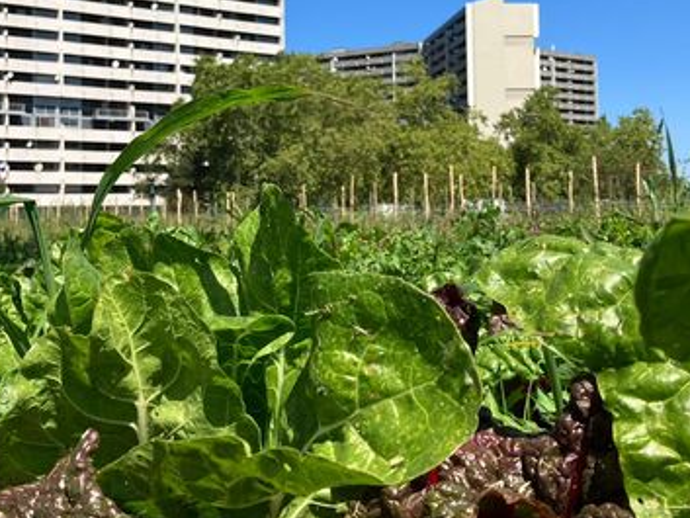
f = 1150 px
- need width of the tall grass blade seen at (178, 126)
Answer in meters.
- 0.018 m
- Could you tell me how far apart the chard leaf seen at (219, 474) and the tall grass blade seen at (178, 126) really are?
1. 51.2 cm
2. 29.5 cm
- 2.
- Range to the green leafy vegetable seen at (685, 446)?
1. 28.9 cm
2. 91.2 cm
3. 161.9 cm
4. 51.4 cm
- 2.
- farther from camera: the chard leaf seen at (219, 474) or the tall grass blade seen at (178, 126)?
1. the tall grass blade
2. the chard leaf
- 1.
